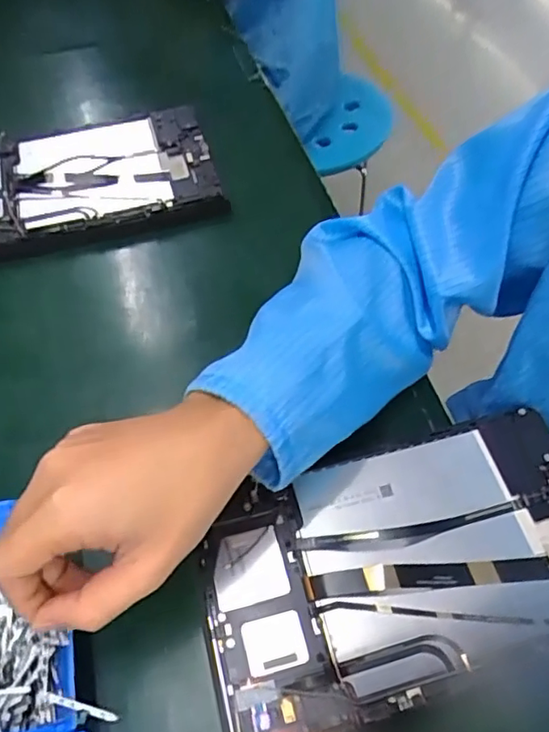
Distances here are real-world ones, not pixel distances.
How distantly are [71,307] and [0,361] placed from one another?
0.08m

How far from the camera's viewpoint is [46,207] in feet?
1.74

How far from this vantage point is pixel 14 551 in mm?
253

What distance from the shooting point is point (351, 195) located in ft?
4.05

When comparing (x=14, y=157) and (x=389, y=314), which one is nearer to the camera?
(x=389, y=314)

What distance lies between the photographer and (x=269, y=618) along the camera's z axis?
31.7cm

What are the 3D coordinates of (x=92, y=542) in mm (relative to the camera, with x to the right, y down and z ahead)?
(-82, 81, 260)

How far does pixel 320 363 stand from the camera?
326mm

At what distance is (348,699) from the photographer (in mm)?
291

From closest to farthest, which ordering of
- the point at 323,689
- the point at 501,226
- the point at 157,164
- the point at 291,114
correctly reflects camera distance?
the point at 323,689 < the point at 501,226 < the point at 157,164 < the point at 291,114

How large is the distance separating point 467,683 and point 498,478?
0.13 m

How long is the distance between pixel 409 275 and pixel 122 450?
0.716 feet

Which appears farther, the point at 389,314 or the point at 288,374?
the point at 389,314

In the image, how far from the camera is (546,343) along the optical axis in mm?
359

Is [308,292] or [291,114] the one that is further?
[291,114]

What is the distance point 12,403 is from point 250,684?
0.954 ft

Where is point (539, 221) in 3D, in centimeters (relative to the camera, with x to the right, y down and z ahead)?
(15.5, -8.3, 33.9)

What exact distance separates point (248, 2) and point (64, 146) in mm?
428

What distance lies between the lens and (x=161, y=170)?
55.3 centimetres

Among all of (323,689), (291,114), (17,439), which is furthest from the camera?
(291,114)

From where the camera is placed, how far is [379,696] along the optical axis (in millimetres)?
292

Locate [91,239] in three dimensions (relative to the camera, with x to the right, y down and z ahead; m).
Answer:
(-0.159, -0.108, 0.519)
